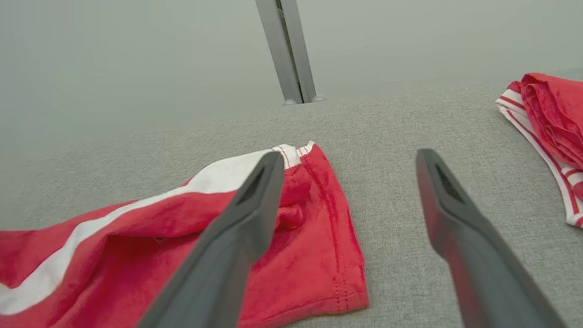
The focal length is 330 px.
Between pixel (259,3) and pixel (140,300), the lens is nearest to pixel (140,300).
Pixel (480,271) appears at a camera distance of 0.07 m.
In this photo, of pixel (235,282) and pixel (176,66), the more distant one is pixel (176,66).
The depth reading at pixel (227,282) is 0.07 m.
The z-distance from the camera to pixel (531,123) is 0.25 m.
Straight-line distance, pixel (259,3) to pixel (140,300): 0.59 m.
